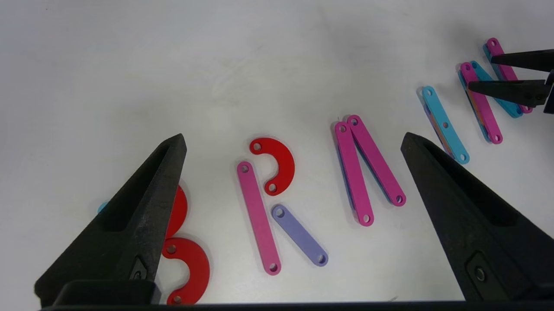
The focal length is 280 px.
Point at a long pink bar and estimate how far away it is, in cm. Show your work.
Position in the image: (345, 141)
Endpoints: (339, 121), (367, 225)
Size in the image = √((367 − 339)² + (225 − 121)²) = 108 px
Actual size ≈ 13.0 cm
Distance from the camera = focal length × actual size / size in the image = 280 × 13.0 / 108 = 33.7 cm
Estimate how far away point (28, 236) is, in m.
0.26
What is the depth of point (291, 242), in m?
0.32
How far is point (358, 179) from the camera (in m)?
0.34
